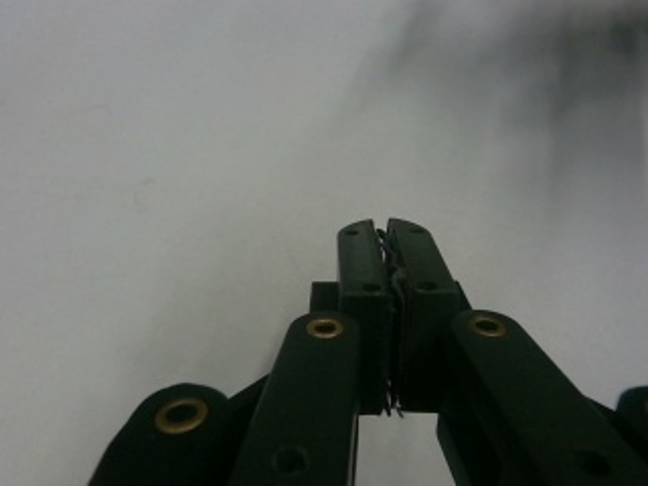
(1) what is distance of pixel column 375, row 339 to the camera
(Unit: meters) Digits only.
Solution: 0.077
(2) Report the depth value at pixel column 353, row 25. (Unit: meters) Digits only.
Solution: 0.243
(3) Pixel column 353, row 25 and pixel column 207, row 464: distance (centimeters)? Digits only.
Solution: 24.3
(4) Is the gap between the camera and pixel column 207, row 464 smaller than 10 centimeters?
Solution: Yes
